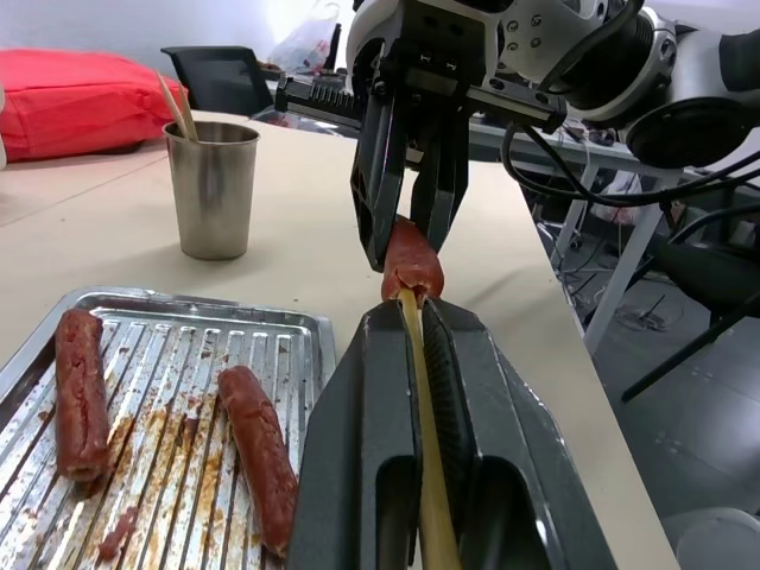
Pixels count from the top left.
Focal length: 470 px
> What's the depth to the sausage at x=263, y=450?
18.0 cm
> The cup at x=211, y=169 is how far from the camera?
31.9 cm
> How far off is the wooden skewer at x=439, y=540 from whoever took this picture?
6.2 cm
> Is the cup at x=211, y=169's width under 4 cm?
No
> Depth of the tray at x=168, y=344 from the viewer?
24.4 cm
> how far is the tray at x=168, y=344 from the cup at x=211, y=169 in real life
13.4 cm
